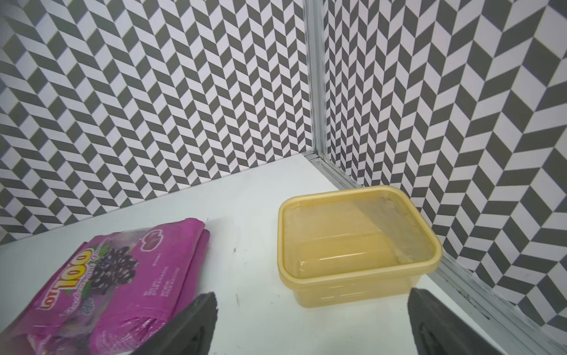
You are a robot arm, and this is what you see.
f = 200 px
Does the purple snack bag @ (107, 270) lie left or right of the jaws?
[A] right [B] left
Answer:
B
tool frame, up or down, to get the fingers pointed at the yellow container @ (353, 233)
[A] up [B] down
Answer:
B
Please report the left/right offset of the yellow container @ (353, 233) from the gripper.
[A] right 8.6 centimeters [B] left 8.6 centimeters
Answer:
A
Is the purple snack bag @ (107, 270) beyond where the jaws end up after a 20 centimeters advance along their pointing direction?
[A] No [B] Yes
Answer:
A
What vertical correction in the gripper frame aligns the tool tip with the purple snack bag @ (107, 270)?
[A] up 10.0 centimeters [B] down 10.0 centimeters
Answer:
B
